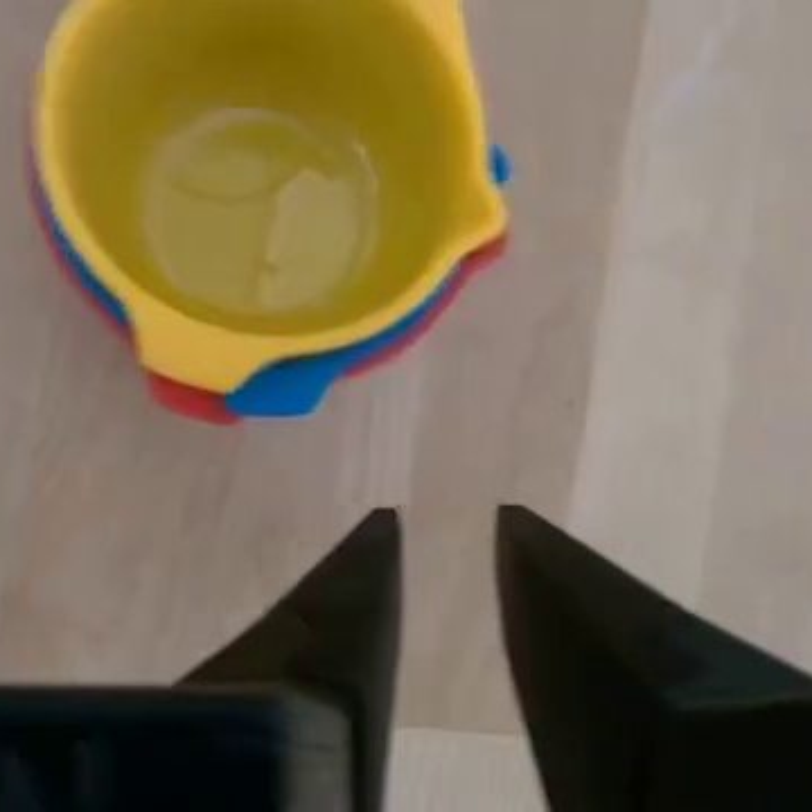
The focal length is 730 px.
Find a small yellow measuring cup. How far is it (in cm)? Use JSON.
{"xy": [271, 192], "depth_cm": 17.1}
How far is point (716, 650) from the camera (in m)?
0.063
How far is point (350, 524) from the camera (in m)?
0.188
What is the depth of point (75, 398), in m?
0.173
